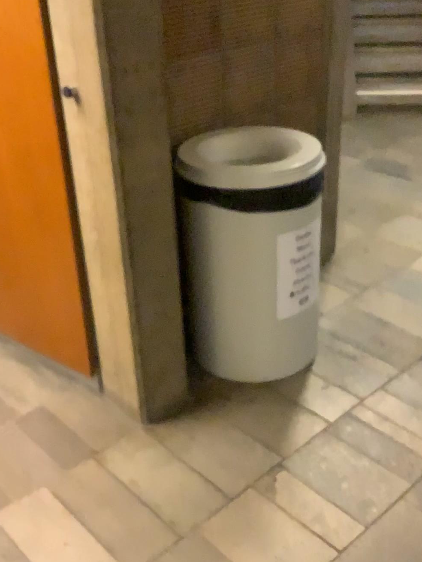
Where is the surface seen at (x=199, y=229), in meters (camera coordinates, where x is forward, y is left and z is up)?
(2.05, 0.03, 0.15)

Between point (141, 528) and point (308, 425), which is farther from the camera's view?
point (308, 425)

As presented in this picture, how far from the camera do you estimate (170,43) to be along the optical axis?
6.88 feet

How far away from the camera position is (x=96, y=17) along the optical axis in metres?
1.57

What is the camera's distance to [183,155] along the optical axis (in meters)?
2.20

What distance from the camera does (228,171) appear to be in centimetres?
208

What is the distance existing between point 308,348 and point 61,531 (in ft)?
3.25

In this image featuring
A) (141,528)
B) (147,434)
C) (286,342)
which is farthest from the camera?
(286,342)

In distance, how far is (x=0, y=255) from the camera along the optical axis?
2314 mm

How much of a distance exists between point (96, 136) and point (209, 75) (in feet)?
2.19

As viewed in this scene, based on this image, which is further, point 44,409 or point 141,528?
point 44,409

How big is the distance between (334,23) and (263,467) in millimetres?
1611

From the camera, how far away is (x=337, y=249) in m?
3.09

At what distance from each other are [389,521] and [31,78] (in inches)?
57.7

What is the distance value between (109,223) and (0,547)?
854mm

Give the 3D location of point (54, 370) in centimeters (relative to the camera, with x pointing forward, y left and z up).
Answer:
(235, 53, -30)

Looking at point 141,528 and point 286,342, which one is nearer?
point 141,528

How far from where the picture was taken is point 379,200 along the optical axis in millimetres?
3553

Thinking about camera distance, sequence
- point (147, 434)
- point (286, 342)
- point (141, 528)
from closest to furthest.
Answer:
point (141, 528)
point (147, 434)
point (286, 342)

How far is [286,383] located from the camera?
228cm

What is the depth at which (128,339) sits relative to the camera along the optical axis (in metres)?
1.98

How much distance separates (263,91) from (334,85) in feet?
1.23

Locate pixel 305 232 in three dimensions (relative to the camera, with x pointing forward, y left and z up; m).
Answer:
(2.08, -0.28, 0.15)
